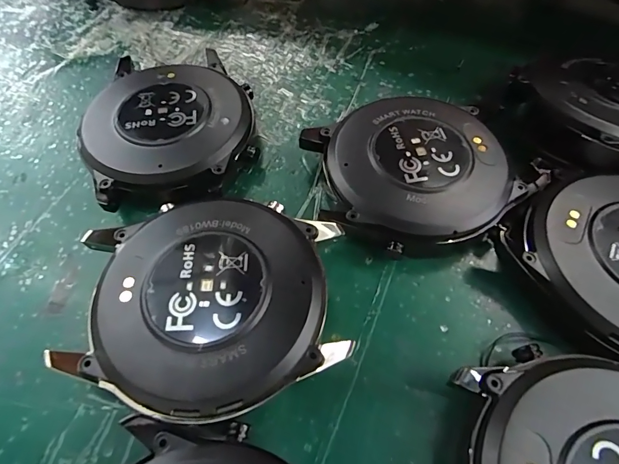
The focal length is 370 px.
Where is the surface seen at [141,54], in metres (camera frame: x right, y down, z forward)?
(-0.058, -0.061, 0.126)

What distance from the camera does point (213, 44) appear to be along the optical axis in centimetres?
12.9

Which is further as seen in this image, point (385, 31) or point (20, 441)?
point (385, 31)

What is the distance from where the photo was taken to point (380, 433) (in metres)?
0.067

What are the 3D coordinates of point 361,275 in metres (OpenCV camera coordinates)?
(0.012, 0.010, 0.083)

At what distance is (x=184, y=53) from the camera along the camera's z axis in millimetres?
127

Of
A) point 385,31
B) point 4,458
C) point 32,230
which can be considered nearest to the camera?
point 4,458

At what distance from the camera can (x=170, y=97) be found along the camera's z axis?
0.097 m

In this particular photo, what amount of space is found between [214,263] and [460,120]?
70mm

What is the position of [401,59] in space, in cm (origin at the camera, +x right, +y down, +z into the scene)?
(3.1, -5.9, 12.4)

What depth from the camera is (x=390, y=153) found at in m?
0.088

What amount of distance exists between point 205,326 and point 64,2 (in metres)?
0.152

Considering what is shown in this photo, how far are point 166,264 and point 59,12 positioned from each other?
129 mm

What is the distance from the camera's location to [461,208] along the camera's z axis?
3.14 inches

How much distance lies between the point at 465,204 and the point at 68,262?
3.59 inches

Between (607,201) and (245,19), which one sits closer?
(607,201)

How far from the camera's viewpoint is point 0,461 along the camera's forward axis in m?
0.065

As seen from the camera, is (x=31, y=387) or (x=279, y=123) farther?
(x=279, y=123)

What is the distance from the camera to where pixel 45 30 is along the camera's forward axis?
13.0 centimetres

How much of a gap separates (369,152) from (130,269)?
0.193 feet

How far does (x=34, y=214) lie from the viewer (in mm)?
92

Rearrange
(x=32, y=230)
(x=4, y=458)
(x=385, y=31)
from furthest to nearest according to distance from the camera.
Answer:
(x=385, y=31), (x=32, y=230), (x=4, y=458)

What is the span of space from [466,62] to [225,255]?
10.5 cm
